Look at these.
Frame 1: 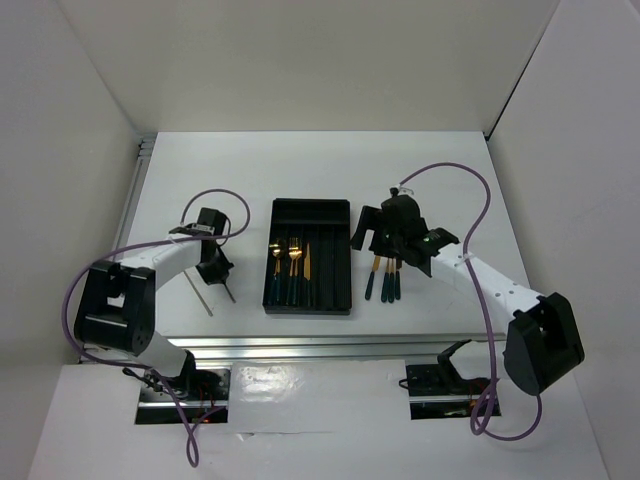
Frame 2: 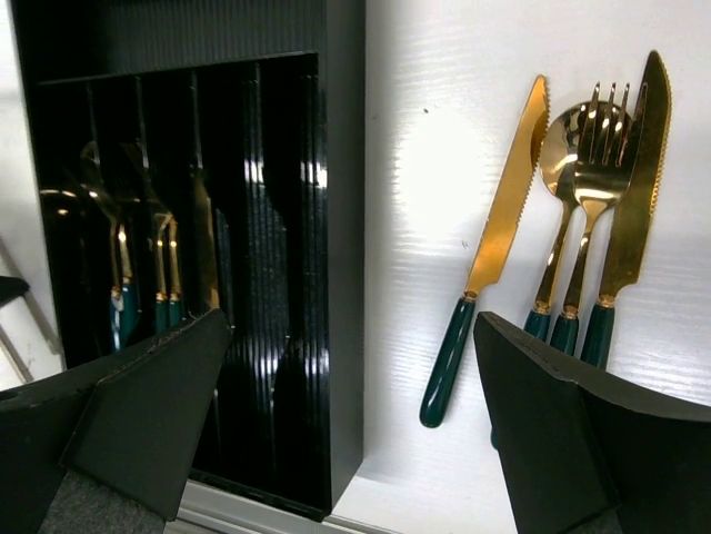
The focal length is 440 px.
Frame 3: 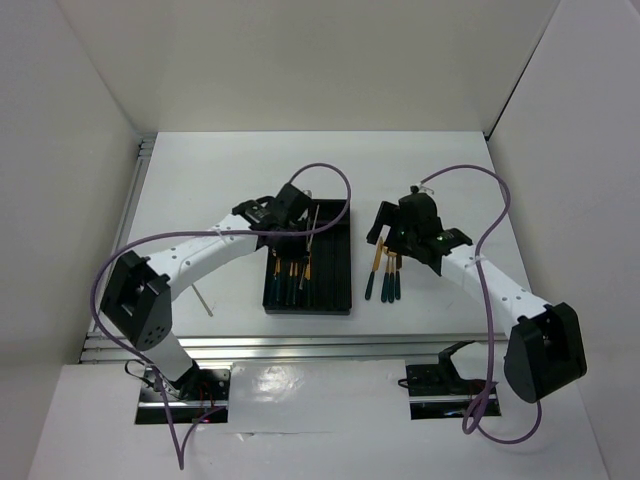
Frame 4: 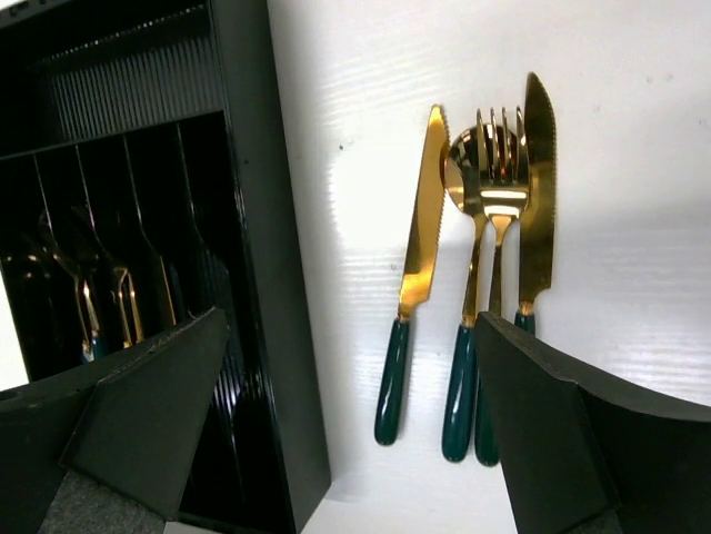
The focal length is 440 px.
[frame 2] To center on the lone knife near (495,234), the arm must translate right.
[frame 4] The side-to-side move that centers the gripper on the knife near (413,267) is 1.3 inches to the right.
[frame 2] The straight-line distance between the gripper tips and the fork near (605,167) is 5.6 inches.
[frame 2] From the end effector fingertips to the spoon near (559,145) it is 5.3 inches.
